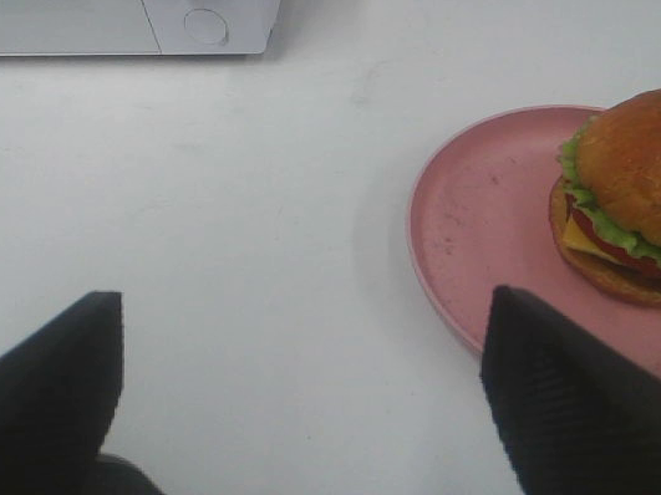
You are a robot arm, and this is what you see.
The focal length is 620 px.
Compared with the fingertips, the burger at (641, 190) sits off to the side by one hundred seventy-two millimetres right.
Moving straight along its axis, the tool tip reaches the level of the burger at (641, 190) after one hundred eighty-four millimetres.
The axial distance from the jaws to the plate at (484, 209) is two hundred seventy-seven millimetres.
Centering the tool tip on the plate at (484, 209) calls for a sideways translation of one hundred twenty-seven millimetres right.
